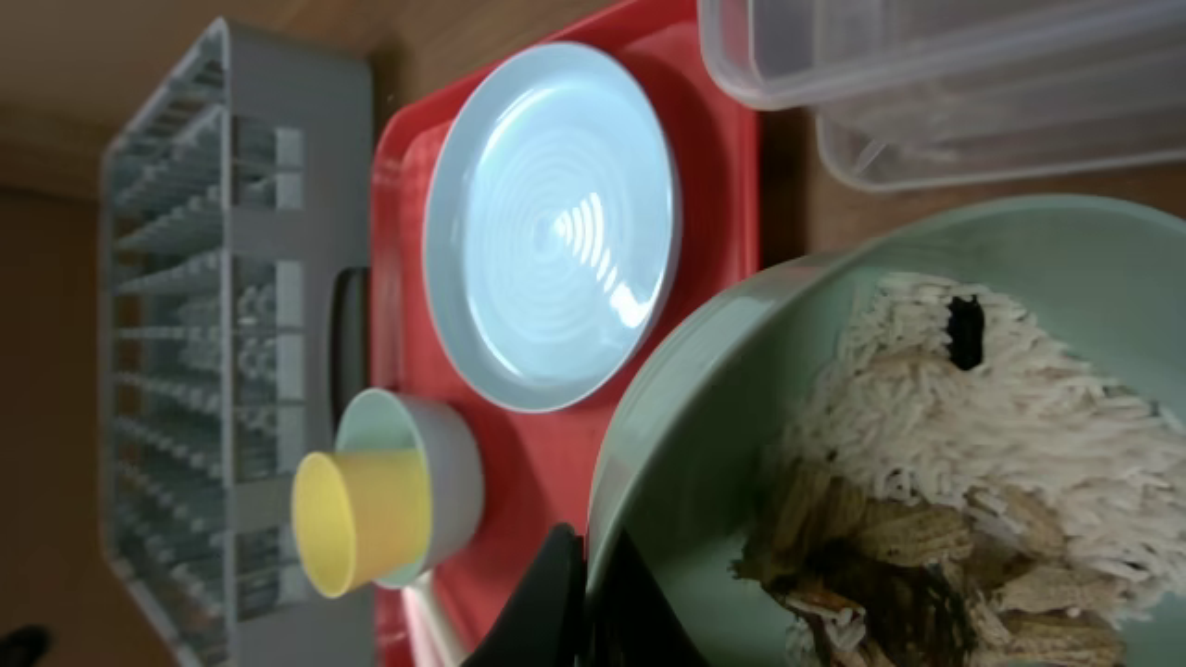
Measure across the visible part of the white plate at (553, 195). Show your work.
Actual span ≈ 17.8 cm
Edges: (552, 45), (552, 408)
Span in the image = 408 − 45 = 363 px
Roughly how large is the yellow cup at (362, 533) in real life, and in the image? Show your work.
Actual span ≈ 6.6 cm
Edges: (359, 452), (365, 582)
Span in the image = √((365 − 359)² + (582 − 452)²) = 130 px
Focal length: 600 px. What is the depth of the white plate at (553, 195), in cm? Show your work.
Depth = focal length × actual span ÷ span in the image = 600 × 17.8 ÷ 363 = 29.4 cm
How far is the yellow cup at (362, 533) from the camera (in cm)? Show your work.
Depth = focal length × actual span ÷ span in the image = 600 × 6.6 ÷ 130 = 30.5 cm
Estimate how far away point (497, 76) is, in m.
0.319
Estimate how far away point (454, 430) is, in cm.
35.2
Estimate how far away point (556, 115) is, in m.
0.311
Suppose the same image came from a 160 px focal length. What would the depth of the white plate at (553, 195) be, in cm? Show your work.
Depth = focal length × actual span ÷ span in the image = 160 × 17.8 ÷ 363 = 7.8 cm
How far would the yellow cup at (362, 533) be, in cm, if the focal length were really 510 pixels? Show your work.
Depth = focal length × actual span ÷ span in the image = 510 × 6.6 ÷ 130 = 25.9 cm
